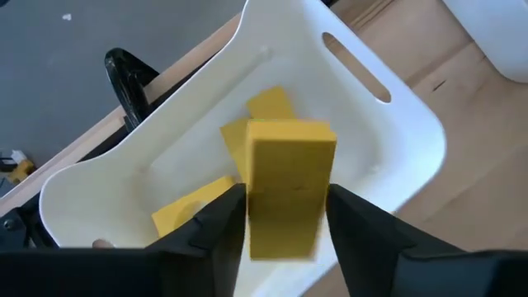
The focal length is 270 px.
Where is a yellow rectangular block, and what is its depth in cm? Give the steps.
Position in the image: (268, 106)
Edges: (252, 115), (289, 100)
Apparent span = sqrt((289 - 252)**2 + (115 - 100)**2) = 40 px
Real span ~ 3.1 cm
Depth = focal length * real span / apparent span = 270 * 3.1 / 40 = 20.9 cm
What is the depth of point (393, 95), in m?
0.148
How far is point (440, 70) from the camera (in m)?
0.216
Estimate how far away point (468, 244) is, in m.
0.204
